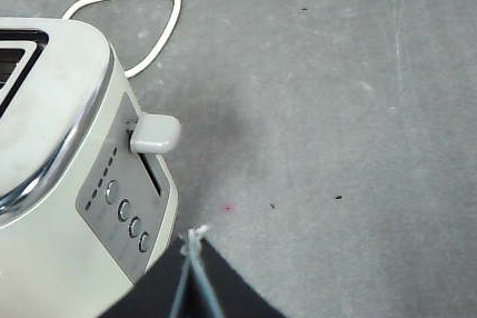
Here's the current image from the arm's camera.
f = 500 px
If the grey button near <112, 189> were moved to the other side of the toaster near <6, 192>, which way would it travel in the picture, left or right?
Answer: left
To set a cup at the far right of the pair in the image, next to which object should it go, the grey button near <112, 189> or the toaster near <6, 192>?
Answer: the grey button
